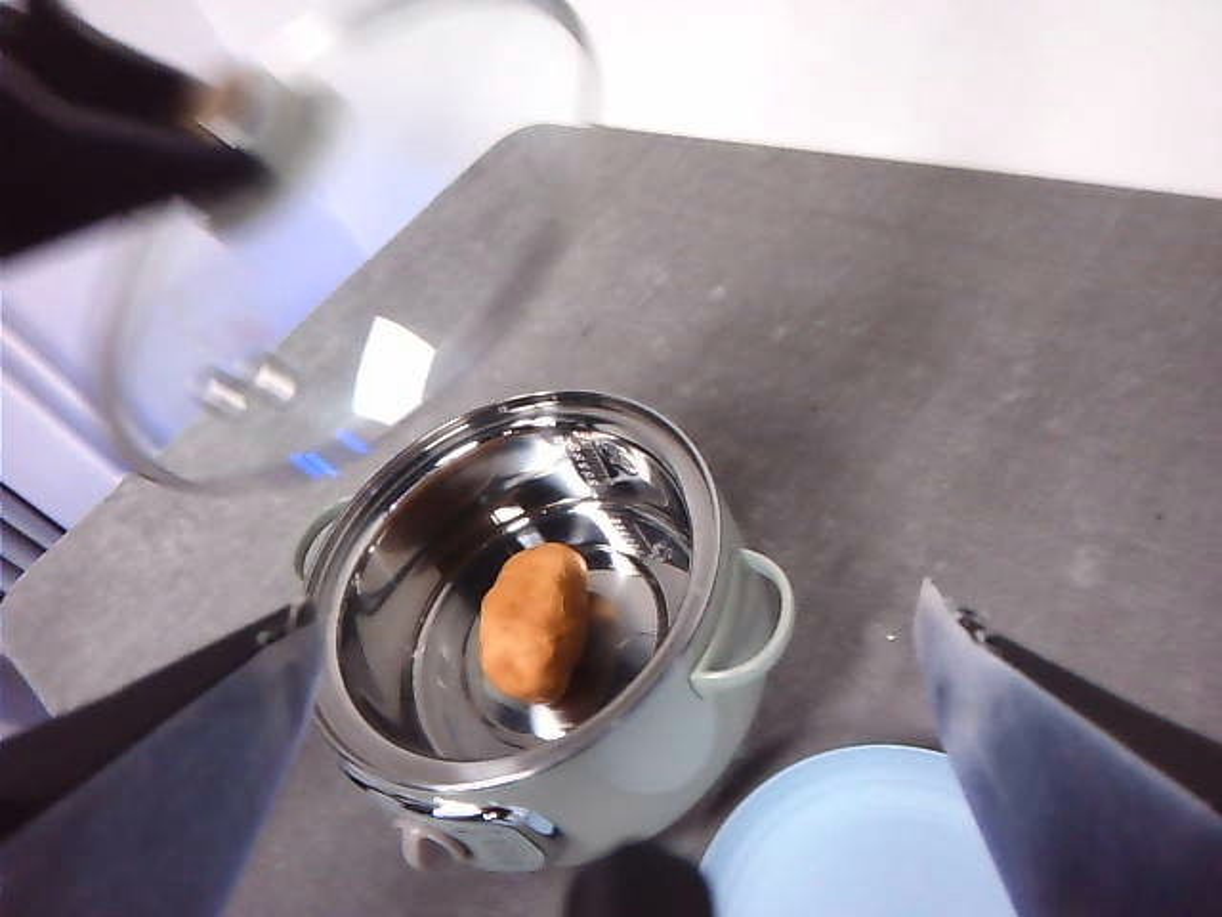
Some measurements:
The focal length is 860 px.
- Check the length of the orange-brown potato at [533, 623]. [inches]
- 3.5 inches
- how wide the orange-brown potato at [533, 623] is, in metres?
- 0.061 metres
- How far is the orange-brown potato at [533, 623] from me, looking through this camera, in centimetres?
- 45.9 centimetres
